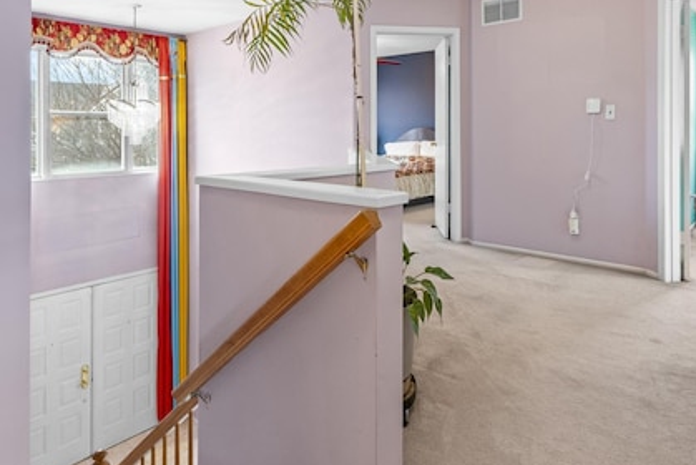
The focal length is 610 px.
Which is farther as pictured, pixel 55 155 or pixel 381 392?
pixel 55 155

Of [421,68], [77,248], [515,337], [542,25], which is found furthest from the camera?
[421,68]

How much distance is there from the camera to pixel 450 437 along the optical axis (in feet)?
6.64

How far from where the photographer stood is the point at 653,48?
153 inches

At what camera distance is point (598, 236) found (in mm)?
4368

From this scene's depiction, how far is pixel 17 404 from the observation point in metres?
3.66

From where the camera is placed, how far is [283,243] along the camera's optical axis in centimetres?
203

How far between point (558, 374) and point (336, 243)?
1395 mm

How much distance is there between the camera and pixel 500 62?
15.9ft

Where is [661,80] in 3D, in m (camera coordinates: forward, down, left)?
(3.79, -0.96, -1.98)

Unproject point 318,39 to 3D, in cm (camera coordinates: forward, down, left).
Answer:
(527, -165, 25)

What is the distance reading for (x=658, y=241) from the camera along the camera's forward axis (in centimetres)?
393

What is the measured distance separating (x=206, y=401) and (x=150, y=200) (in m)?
4.74

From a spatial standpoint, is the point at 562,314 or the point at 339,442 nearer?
the point at 339,442

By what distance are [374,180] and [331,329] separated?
1370 mm

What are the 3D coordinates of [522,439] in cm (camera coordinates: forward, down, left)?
(198, 68, -58)

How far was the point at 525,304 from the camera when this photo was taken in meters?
3.46

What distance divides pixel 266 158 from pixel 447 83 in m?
1.91

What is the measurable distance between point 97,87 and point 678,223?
18.5ft

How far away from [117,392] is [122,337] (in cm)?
58

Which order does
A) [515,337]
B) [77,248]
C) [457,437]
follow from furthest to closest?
[77,248] > [515,337] > [457,437]

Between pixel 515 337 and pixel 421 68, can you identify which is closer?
pixel 515 337

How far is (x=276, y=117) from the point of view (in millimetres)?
5801
